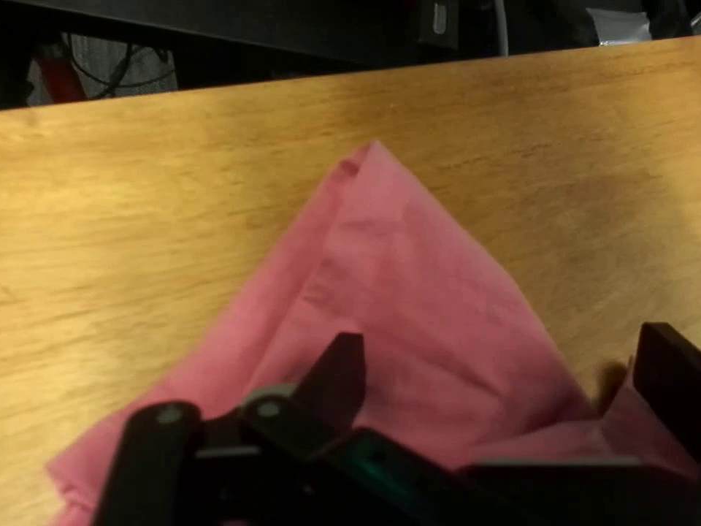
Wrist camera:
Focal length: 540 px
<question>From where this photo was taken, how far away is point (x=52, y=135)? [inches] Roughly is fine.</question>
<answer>7 in.</answer>
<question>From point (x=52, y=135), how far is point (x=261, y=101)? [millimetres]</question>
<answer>Around 67 mm, point to point.</answer>
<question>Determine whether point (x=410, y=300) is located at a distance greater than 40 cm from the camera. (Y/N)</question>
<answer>N.</answer>
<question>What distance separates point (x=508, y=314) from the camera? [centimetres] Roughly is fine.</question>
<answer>Looks like 17 cm.</answer>
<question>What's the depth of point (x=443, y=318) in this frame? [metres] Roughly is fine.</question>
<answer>Somewhere near 0.17 m.</answer>
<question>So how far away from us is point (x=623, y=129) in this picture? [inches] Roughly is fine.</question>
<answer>It's about 9 in away.</answer>
